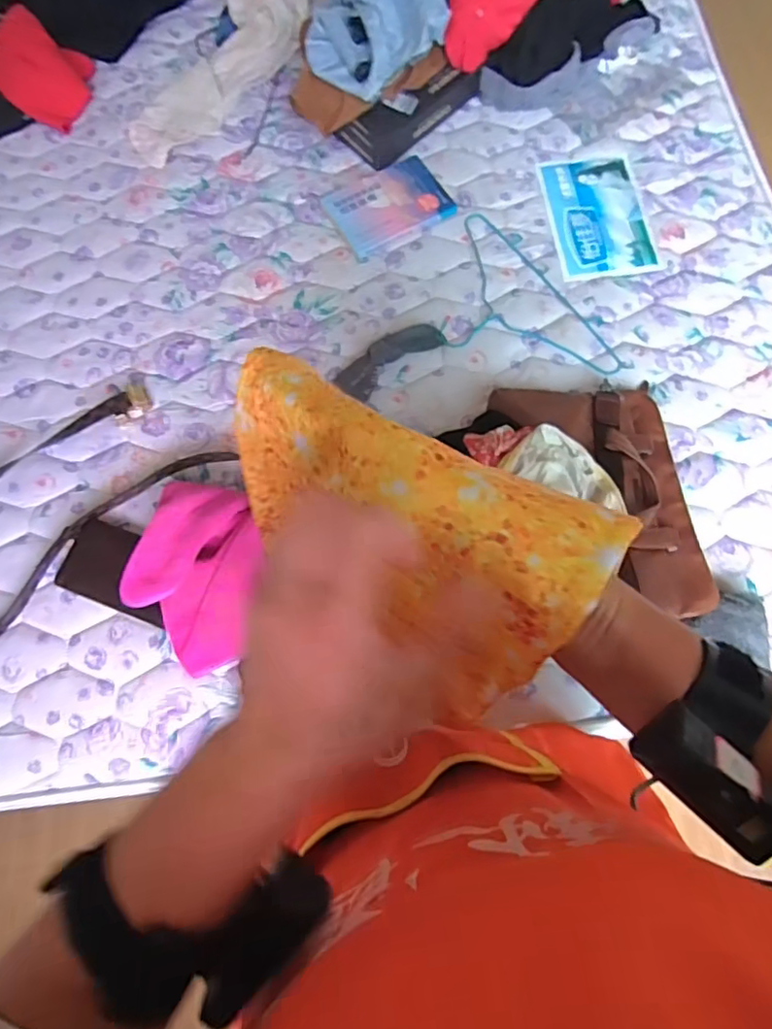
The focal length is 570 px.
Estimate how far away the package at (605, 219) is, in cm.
105.9
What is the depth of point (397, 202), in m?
1.049
